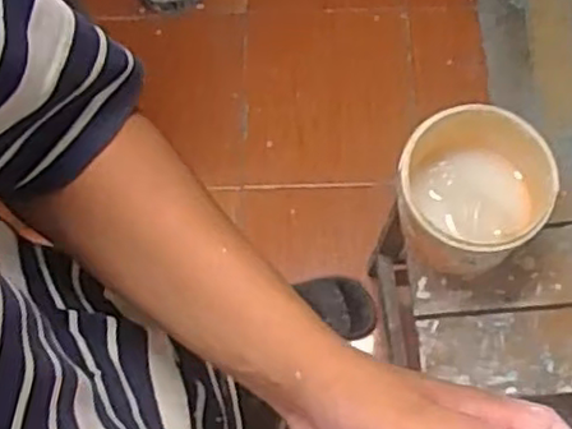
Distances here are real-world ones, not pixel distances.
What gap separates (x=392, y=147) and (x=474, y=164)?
640mm

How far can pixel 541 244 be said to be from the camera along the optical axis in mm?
1018

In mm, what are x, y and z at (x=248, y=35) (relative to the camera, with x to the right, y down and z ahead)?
(-79, -379, 1690)

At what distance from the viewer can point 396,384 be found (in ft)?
1.348

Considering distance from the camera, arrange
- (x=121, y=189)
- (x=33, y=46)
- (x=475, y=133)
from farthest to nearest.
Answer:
(x=475, y=133) > (x=121, y=189) > (x=33, y=46)

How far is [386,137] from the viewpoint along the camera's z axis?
1.607 metres

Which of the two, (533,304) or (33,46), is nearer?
(33,46)

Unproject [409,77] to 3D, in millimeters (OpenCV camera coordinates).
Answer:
(251, -280, 1631)

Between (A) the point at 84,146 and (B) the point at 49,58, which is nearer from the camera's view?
(B) the point at 49,58

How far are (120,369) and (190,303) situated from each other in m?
0.081

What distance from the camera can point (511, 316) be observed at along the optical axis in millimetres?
987

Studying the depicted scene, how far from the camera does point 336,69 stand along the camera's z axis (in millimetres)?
1655

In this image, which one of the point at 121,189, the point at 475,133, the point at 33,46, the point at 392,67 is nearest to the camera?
the point at 33,46

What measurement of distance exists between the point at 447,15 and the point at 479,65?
13.4cm

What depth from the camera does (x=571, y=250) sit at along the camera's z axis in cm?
101.2

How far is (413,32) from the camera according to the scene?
5.427 feet

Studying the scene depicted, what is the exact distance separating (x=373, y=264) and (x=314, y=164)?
0.342m

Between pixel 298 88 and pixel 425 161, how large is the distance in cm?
73.4

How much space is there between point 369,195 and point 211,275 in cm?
114.7

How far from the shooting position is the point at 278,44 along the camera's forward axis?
5.502ft

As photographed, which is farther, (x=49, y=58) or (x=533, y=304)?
(x=533, y=304)

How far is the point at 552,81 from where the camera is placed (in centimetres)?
162.8

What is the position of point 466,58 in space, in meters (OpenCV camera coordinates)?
(0.367, -0.317, 1.621)
